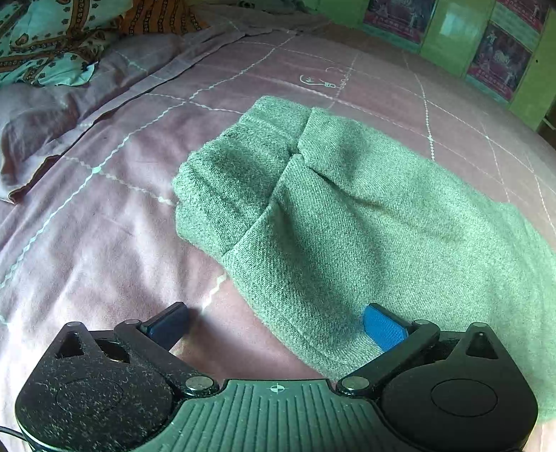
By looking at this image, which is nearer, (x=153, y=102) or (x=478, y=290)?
(x=478, y=290)

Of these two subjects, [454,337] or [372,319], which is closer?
[454,337]

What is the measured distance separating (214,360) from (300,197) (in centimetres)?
9.5

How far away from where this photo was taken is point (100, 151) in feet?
0.648

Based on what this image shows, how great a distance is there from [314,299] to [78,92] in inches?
14.26

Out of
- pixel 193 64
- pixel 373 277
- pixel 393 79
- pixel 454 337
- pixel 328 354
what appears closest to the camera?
pixel 454 337

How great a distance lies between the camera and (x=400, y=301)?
0.139m

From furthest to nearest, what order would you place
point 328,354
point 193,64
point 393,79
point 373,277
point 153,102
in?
point 393,79
point 193,64
point 153,102
point 373,277
point 328,354

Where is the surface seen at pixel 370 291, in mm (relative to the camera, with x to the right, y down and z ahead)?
(51, 35, 137)

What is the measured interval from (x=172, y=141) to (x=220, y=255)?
0.477 ft

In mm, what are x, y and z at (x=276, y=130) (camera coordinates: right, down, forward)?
(-1, -63, 168)

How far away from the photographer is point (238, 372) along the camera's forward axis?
0.359ft

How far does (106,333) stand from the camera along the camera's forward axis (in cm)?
7.8

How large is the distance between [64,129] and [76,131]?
0.019 m

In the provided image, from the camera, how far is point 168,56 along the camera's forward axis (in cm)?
35.5

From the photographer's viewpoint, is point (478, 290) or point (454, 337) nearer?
point (454, 337)

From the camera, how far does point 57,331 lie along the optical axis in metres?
0.103

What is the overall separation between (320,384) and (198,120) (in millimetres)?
256

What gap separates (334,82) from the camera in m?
0.374

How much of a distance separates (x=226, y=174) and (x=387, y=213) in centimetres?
10.8

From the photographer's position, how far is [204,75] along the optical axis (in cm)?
33.8

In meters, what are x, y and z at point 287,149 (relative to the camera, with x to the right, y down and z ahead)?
(0.006, -0.048, 0.162)

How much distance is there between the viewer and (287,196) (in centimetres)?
14.2
